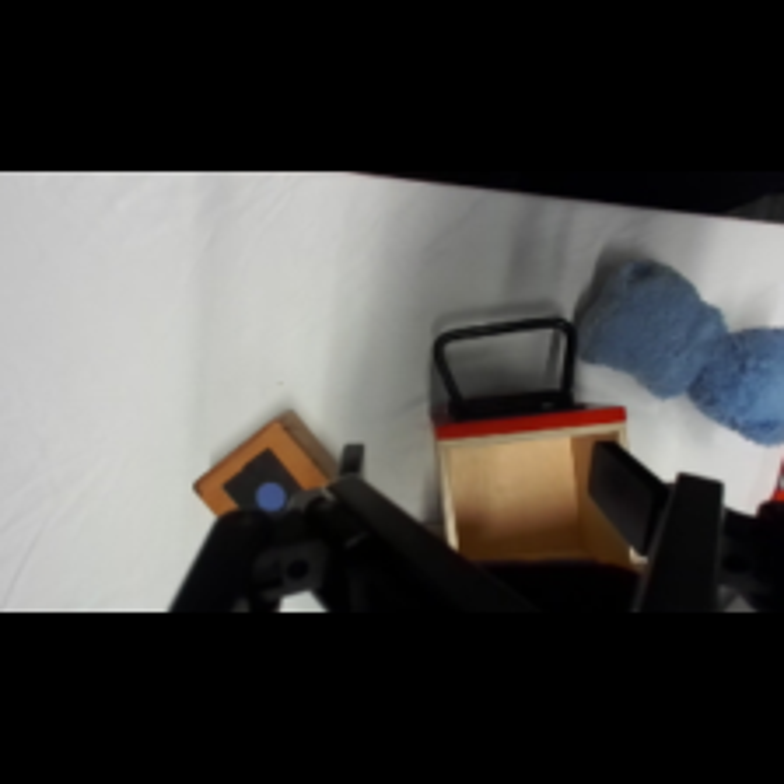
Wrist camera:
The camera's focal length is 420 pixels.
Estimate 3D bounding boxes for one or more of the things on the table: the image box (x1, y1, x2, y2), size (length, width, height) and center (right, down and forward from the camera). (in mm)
blue fluffy ball: [581, 262, 728, 399]; [85, 76, 57]; [183, -47, 311] mm
orange wooden block: [196, 413, 336, 518]; [96, 62, 37]; [-98, 65, 344] mm

